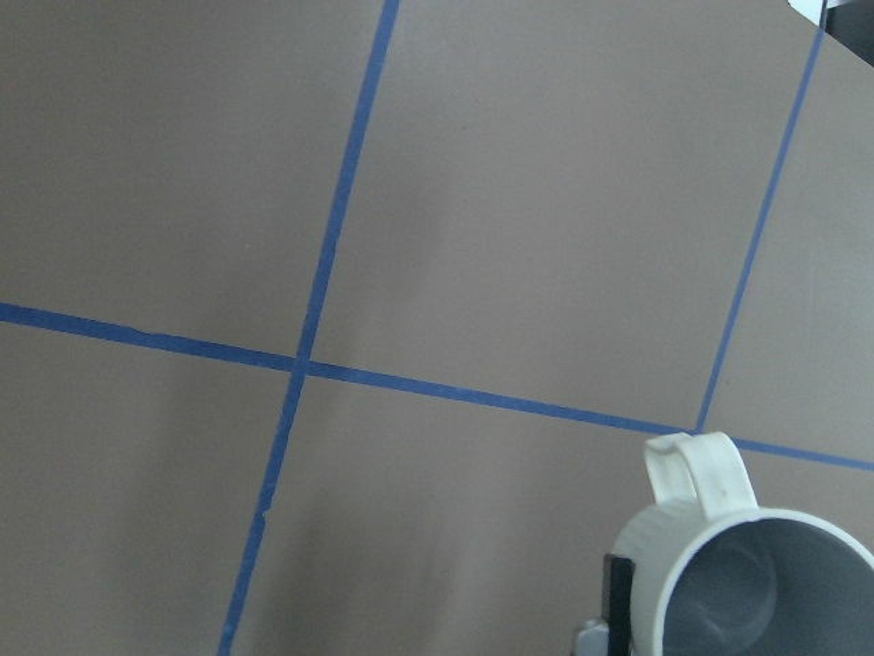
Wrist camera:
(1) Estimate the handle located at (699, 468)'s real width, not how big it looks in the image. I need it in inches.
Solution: approximately 1.5 inches
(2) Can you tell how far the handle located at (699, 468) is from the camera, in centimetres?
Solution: approximately 24.3 centimetres
